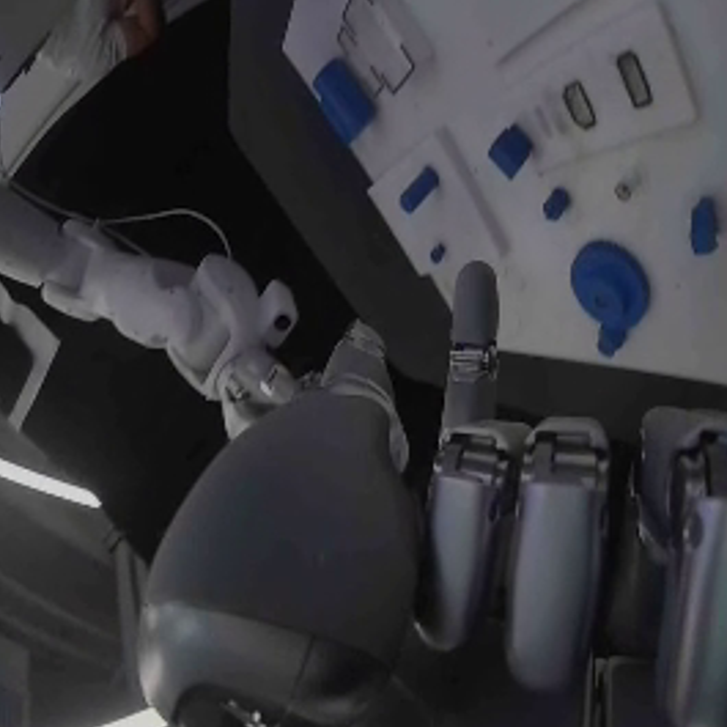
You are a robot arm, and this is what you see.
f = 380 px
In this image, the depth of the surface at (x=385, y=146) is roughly three hundred thirty-eight millimetres.
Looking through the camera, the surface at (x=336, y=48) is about two hundred ninety-one millimetres away.
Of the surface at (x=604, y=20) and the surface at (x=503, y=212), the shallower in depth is the surface at (x=604, y=20).
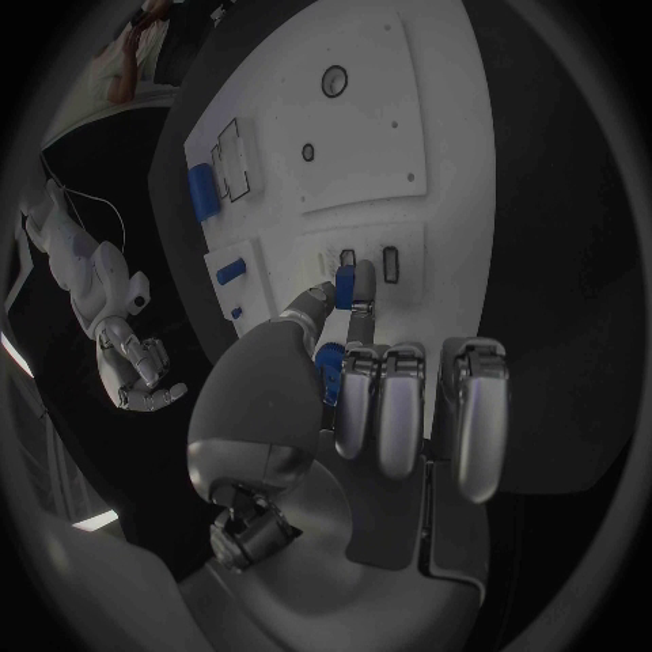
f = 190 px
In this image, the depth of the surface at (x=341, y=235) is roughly one hundred thirty-nine millimetres.
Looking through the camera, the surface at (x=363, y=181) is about one hundred twelve millimetres away.
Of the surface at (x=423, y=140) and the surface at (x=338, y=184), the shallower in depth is the surface at (x=423, y=140).
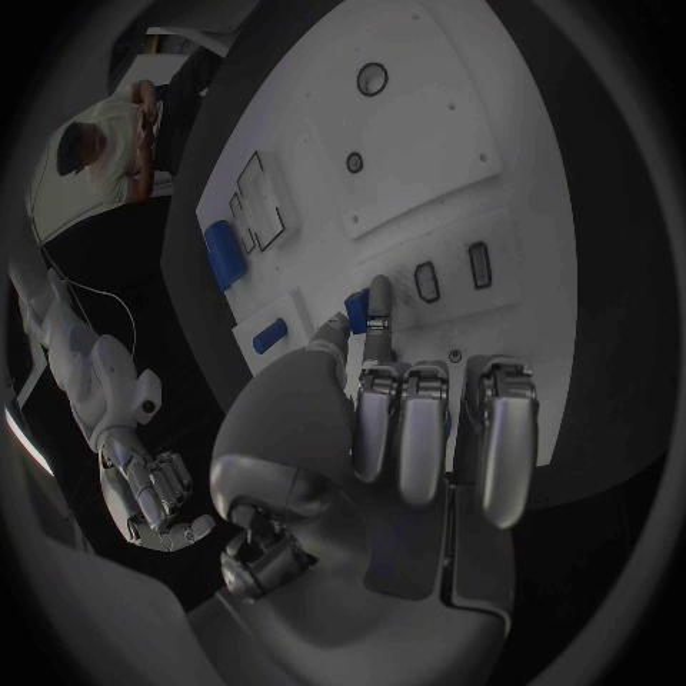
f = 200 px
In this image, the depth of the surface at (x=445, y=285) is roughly one hundred fourteen millimetres.
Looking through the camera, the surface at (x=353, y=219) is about one hundred twenty-four millimetres away.
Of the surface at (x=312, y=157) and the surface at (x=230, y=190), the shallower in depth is the surface at (x=312, y=157).
